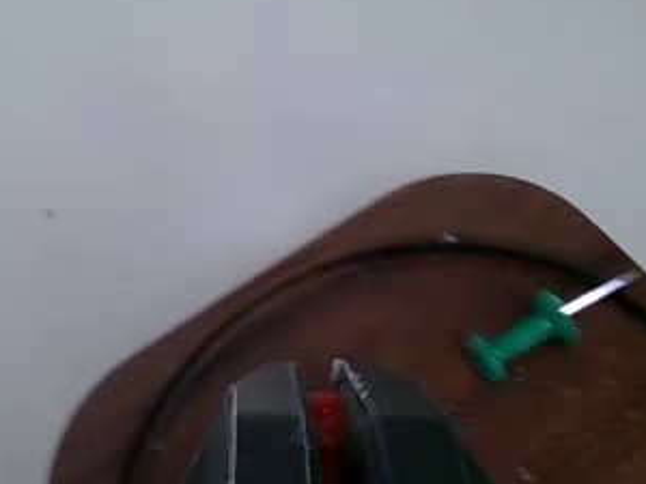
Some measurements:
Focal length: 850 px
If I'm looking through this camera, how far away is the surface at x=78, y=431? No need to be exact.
approx. 14 cm
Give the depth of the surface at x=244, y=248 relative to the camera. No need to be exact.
approx. 16 cm
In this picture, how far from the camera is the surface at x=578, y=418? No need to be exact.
approx. 13 cm
